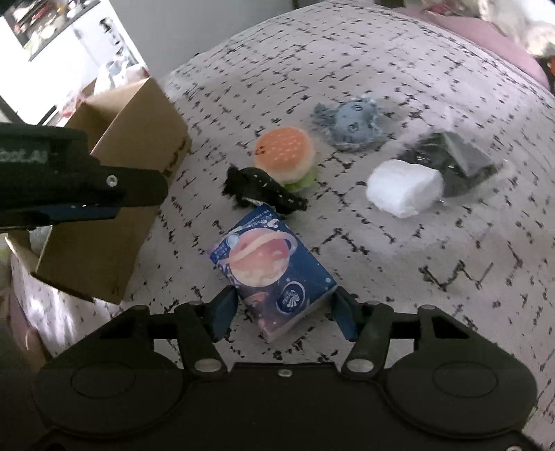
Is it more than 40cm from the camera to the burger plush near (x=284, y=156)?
no
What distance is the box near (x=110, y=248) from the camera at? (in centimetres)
18.0cm
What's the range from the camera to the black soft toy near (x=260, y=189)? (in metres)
0.174m
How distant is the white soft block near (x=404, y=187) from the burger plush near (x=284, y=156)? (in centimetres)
8.8cm
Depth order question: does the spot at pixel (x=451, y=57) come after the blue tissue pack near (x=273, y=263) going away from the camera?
yes
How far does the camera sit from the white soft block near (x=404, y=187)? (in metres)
0.144m
